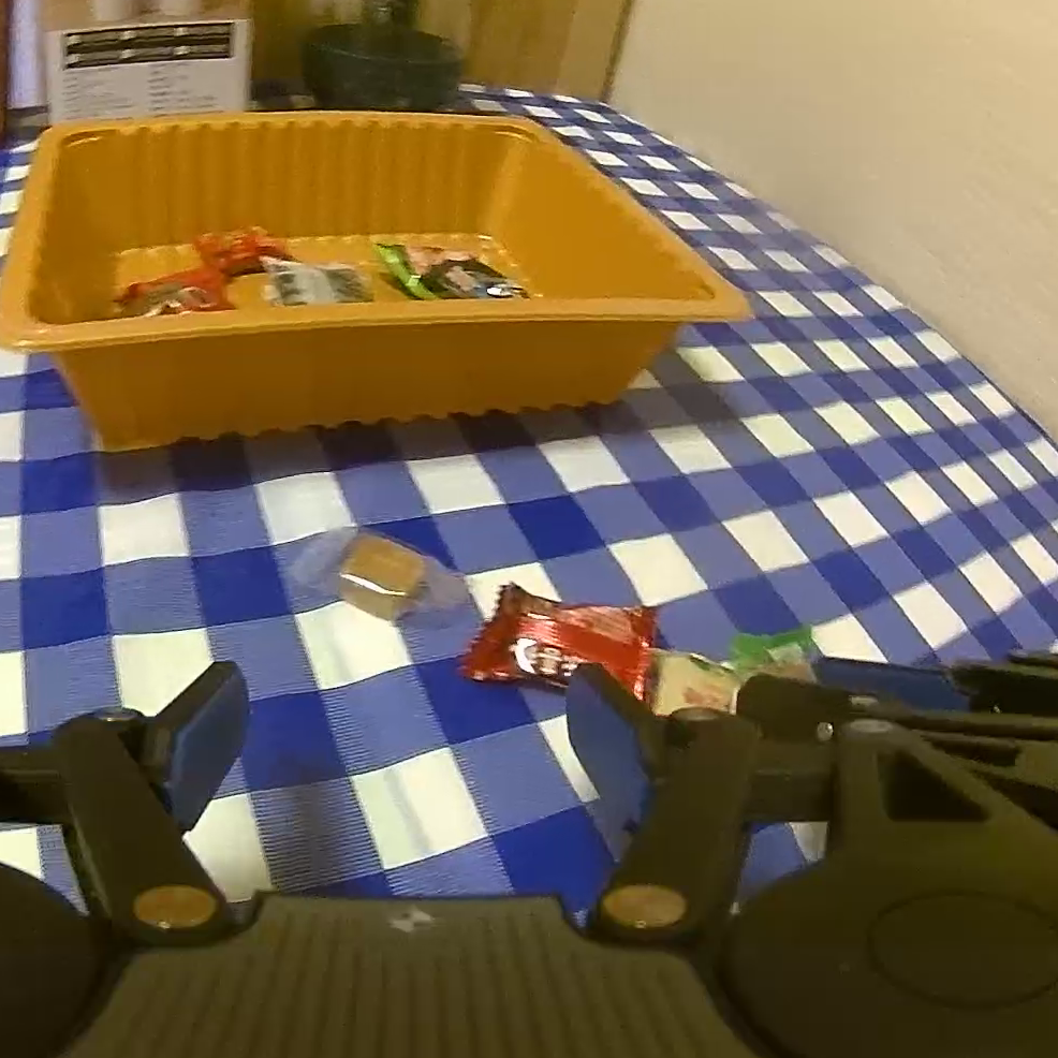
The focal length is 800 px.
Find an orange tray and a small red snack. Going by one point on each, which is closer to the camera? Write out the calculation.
Orange tray: at (118, 203), depth ≈ 37.4 cm
Small red snack: at (535, 638), depth ≈ 22.7 cm
Compare the depths: 22.7 < 37.4
Closer to the camera: small red snack
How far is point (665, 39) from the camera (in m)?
0.67
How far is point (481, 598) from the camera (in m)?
0.25
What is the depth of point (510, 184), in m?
0.43
